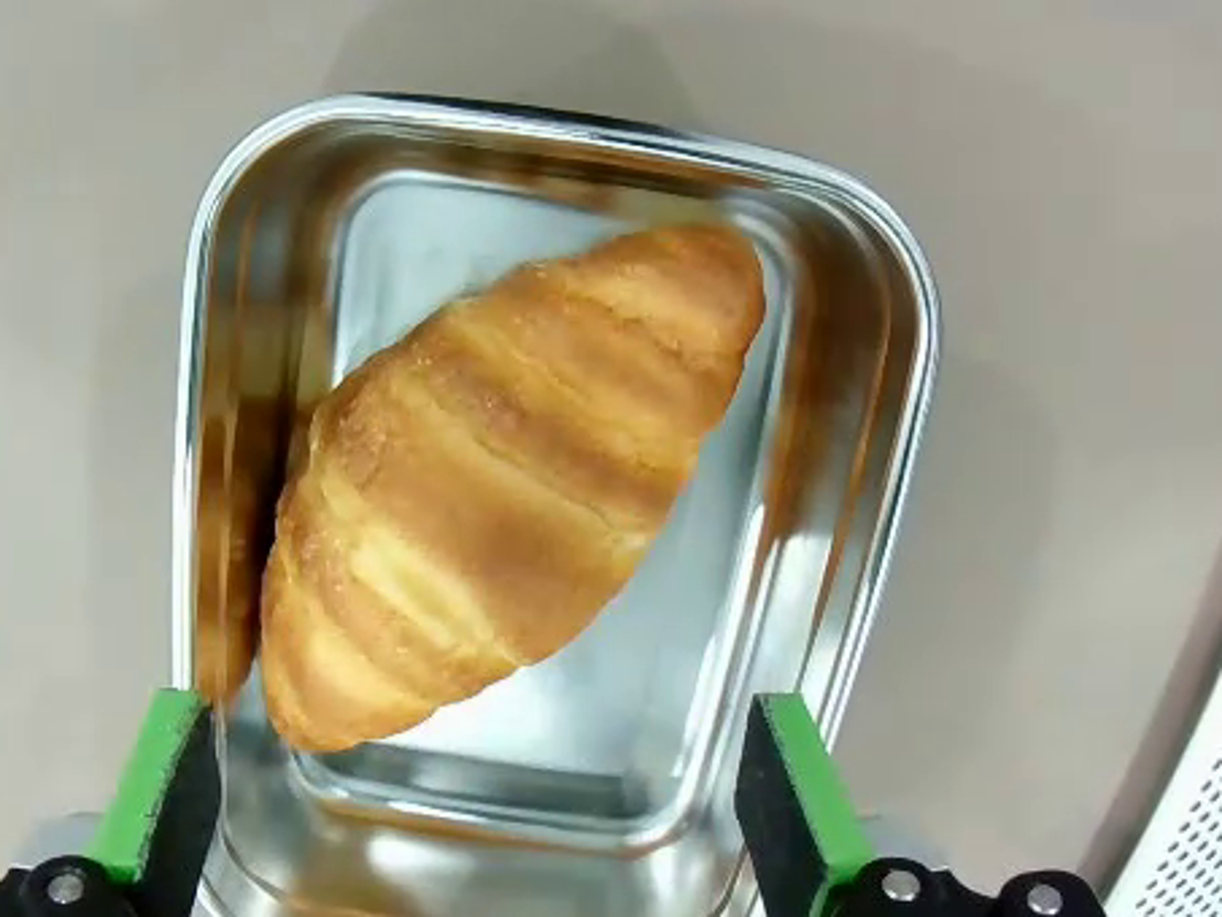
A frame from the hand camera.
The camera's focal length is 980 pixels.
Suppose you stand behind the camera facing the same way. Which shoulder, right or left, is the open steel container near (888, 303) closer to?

Right.

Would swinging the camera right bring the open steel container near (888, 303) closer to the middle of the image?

Yes.

